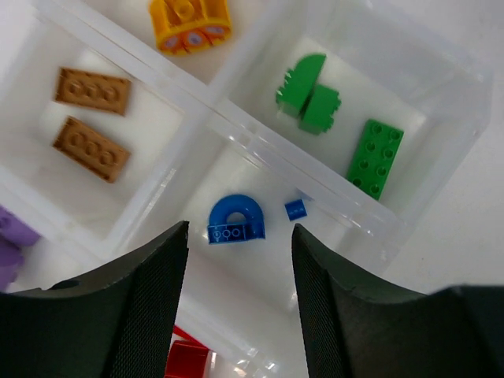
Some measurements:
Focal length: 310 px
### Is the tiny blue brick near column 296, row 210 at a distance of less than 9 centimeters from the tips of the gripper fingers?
no

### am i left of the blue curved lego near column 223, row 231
no

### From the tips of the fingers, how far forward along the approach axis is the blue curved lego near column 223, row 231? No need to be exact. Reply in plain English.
Counting only the direction the gripper points, the blue curved lego near column 223, row 231 is ahead of the jaw tips by 6 centimeters.

